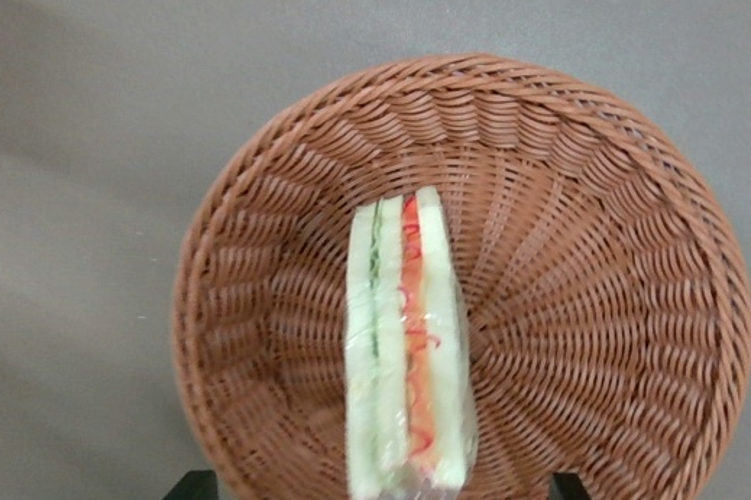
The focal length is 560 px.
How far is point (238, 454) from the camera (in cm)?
31.4
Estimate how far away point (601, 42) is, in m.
0.294
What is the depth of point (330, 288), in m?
0.322
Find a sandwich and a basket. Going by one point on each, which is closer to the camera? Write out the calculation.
Sandwich: pixel (404, 366), depth ≈ 23.8 cm
Basket: pixel (644, 308), depth ≈ 31.2 cm
Depths: 23.8 < 31.2
Closer to the camera: sandwich
